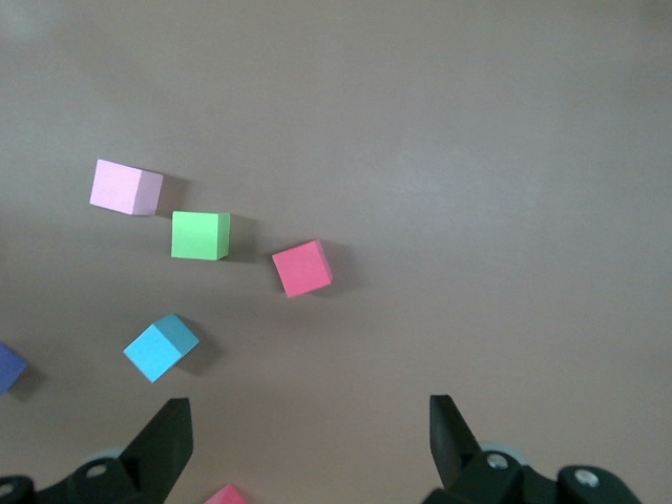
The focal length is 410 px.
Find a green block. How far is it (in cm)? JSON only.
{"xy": [200, 233], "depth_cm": 52.4}
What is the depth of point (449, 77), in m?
0.540
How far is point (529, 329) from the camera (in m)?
0.564
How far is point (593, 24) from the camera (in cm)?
52.2
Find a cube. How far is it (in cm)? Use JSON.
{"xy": [127, 189], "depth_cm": 51.9}
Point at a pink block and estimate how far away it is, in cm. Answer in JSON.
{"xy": [305, 270], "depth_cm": 51.7}
